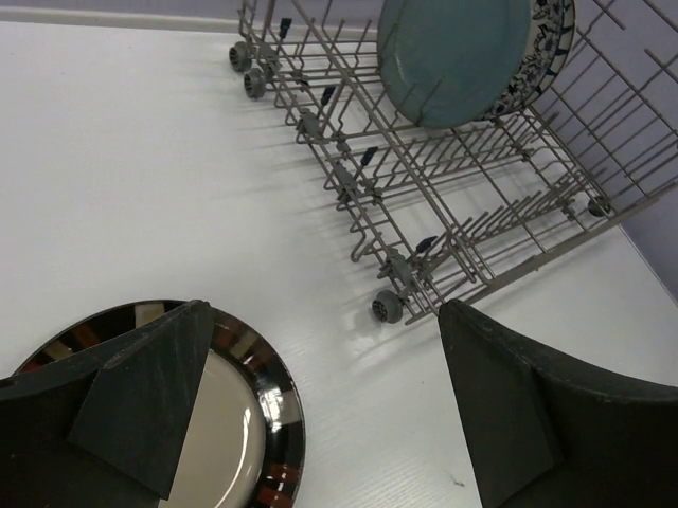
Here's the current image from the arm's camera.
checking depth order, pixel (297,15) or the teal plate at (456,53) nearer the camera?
teal plate at (456,53)

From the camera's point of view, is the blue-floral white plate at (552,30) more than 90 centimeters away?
No.

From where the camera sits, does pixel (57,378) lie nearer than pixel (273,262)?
Yes.

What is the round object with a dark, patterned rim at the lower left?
It is a plate with a pale center.

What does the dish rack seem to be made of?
It seems to be made of metal wire with a grey coating.

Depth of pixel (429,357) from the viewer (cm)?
44.6

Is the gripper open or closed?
The gripper is open, with its two dark fingers spread apart.

